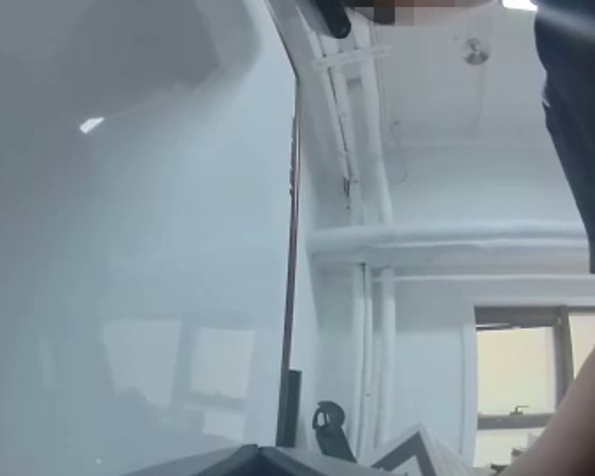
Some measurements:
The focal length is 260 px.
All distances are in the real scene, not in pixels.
Measured point to point, the spot at (444,238) and the spot at (164,150) are 1.74 m apart.
Of the spot at (239,262) and the spot at (318,206), the one farther from the camera is the spot at (318,206).
Relative to the camera, the spot at (388,324) sits at a depth of 1.75 m.
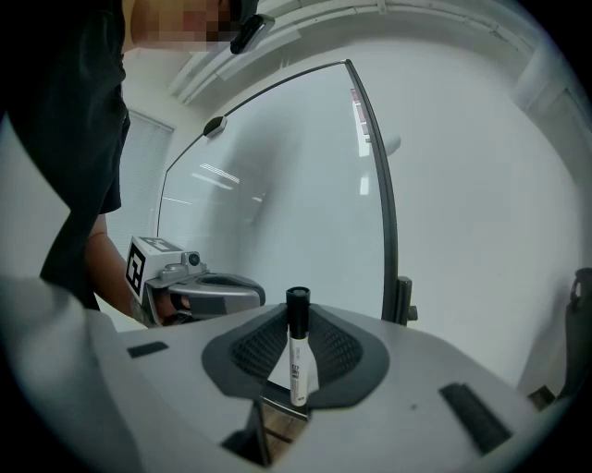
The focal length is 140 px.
Measured point to point, the spot at (423,293) and the spot at (299,188) are 0.47 m apart.
Of the spot at (299,188) and the spot at (400,205), the one farther from the camera is the spot at (400,205).
Relative to the camera, the spot at (423,293) sits at a depth of 0.32 m.
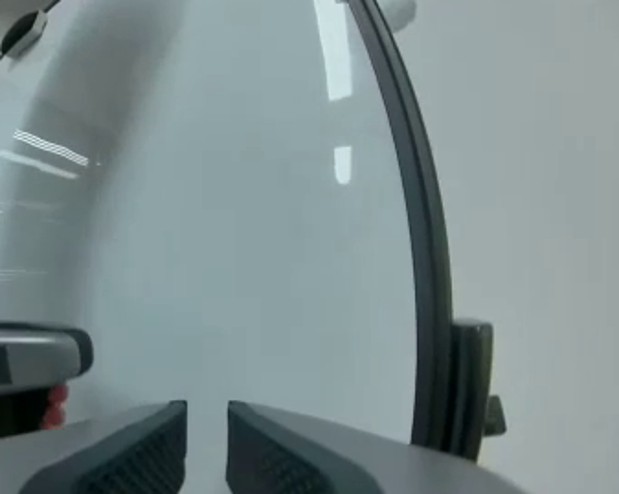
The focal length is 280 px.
Measured point to point, the spot at (280,342) and the spot at (133,311) are 0.13 m apart.
Relative to the camera, the spot at (384,35) sits at a depth of 0.19 m.
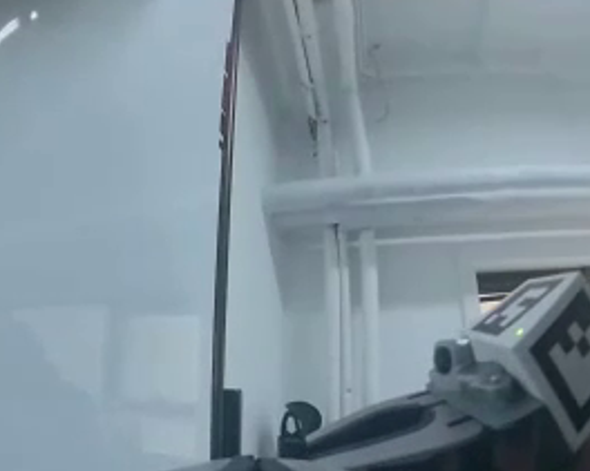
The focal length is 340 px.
Measured point to point, the spot at (334,83) and the spot at (461,320) are 1.62 m apart.
Relative to the camera, the spot at (356,275) sits at a depth of 1.96 m.
